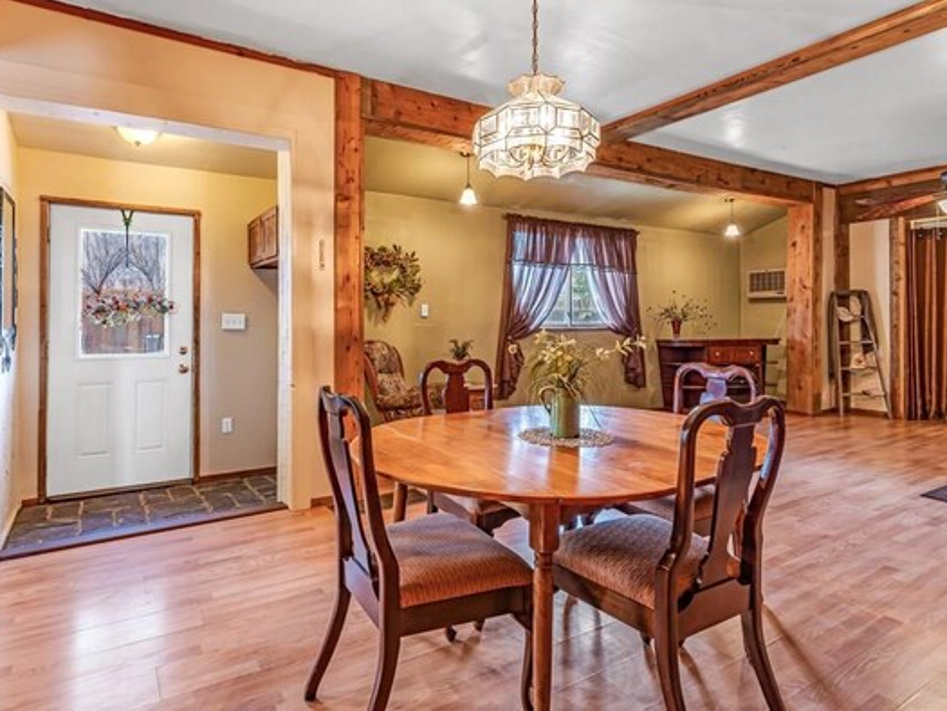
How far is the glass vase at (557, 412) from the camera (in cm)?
215.8
